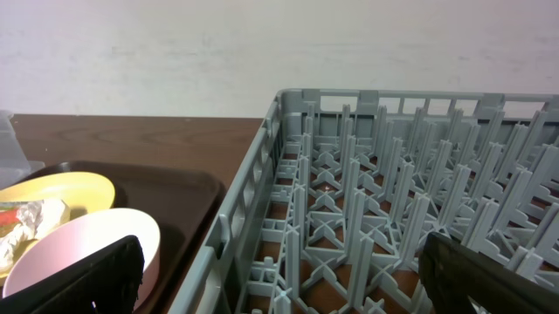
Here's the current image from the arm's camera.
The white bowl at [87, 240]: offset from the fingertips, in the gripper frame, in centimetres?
Move the gripper 19.5 centimetres to the left, 12.8 centimetres down and 15.3 centimetres forward.
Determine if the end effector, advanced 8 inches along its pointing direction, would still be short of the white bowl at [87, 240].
no
